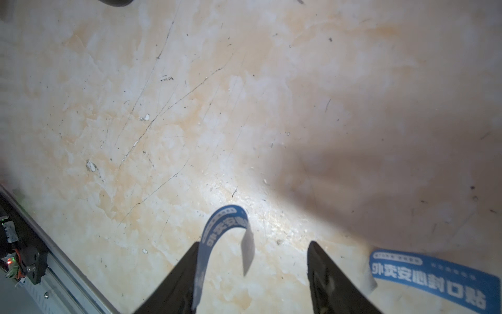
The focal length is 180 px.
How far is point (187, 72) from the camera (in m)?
0.165
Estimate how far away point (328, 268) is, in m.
0.079
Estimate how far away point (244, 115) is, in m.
0.148
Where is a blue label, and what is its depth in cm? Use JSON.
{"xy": [389, 261], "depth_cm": 11.7}
